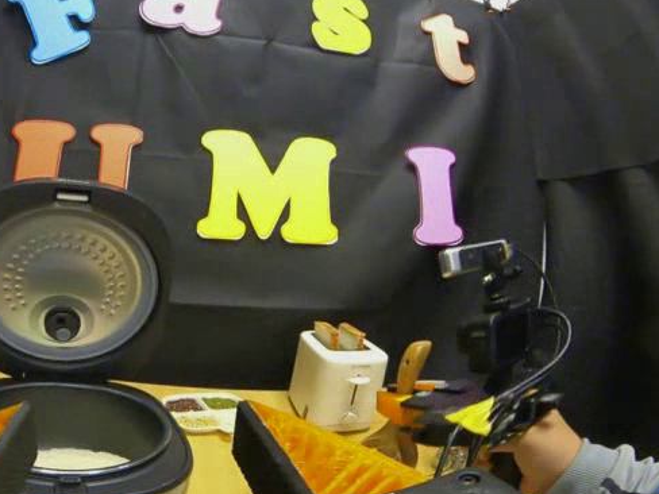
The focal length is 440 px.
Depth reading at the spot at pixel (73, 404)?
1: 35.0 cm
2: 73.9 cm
1: 35.0 cm
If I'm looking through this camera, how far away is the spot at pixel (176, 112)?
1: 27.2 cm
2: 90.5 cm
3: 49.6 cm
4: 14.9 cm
2: 90.5 cm
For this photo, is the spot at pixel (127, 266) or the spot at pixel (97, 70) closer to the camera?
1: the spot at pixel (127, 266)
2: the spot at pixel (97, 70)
1: the spot at pixel (127, 266)
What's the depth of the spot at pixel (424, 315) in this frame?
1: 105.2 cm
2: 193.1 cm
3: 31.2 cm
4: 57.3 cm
1: 105.2 cm
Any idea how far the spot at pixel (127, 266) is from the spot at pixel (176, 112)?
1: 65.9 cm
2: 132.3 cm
1: 65.9 cm
